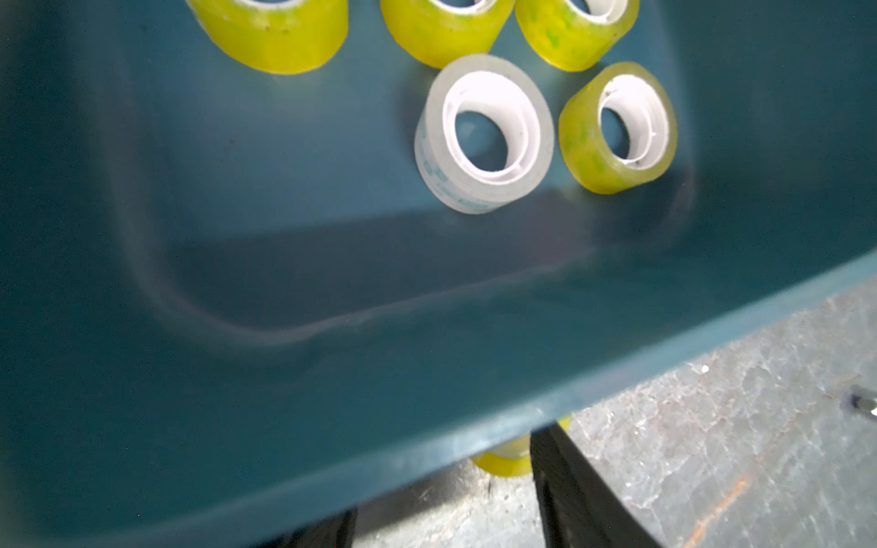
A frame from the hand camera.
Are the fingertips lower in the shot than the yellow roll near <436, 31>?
yes

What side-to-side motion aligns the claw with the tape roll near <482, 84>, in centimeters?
1.4 right

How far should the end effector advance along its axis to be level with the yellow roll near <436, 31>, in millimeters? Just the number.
66

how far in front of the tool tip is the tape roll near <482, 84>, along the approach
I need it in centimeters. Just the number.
5.9

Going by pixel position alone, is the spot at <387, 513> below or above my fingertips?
below

